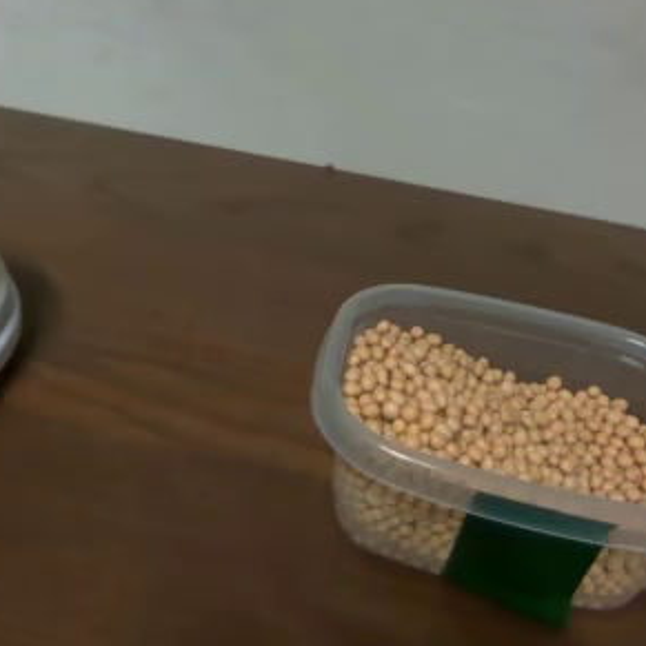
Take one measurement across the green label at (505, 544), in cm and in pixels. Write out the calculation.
Physical size: about 4.6 cm
Edge pixels: (462, 526), (583, 576)
Size in pixels = sqrt((583 - 462)^2 + (576 - 526)^2) = 131 px
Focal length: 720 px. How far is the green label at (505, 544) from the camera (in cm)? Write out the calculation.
Distance = focal length * physical size / size in pixels = 720 * 4.6 / 131 = 25.3 cm
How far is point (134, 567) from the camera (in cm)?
27.4
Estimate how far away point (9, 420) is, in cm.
33.1
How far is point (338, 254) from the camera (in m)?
0.50
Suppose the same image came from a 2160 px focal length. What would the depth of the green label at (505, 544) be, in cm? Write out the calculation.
Distance = focal length * physical size / size in pixels = 2160 * 4.6 / 131 = 75.8 cm
